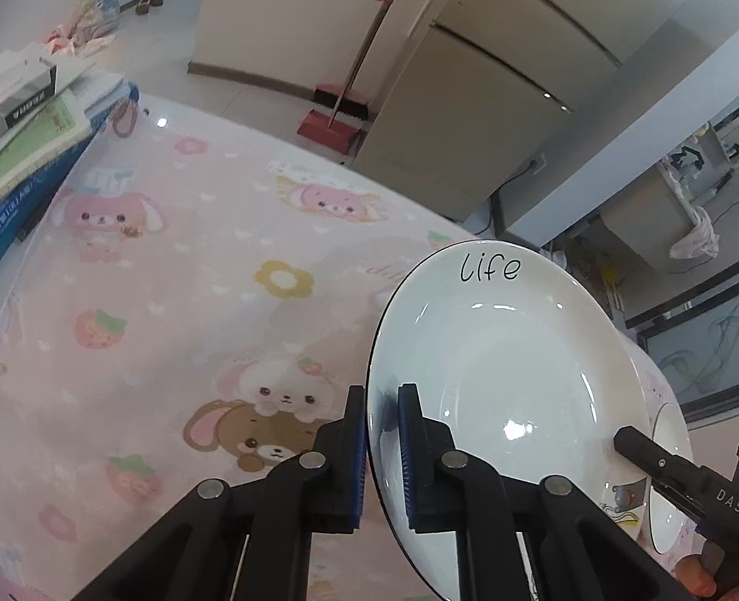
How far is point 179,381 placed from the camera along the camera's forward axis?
5.70 inches

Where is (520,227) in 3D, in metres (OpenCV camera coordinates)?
(0.688, -0.341, 1.407)

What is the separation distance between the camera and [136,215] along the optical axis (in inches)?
6.55

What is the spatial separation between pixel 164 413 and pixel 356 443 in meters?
0.109

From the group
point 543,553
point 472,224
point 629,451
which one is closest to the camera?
point 543,553

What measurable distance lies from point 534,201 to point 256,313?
4.642 feet

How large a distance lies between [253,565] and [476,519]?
0.045m

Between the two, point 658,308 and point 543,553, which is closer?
point 543,553

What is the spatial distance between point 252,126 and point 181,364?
4.280 feet

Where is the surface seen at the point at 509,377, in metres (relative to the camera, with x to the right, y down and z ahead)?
(0.076, 0.042, 0.167)

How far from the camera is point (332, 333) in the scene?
18.9 centimetres

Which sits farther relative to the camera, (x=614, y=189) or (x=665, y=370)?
(x=665, y=370)

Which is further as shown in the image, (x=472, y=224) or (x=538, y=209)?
(x=472, y=224)

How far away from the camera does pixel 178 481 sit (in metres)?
0.124

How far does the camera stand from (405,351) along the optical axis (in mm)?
144

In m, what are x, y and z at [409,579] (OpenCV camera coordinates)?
(0.021, 0.158, 0.141)

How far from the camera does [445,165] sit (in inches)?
42.86

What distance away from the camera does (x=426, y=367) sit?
0.151 metres

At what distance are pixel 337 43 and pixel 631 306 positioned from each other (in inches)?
92.08

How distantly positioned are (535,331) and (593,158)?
122.2 cm

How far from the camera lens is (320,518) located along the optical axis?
0.065 metres

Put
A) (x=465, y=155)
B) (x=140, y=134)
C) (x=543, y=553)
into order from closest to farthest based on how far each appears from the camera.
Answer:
(x=543, y=553), (x=140, y=134), (x=465, y=155)

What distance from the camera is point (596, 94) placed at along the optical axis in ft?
3.144
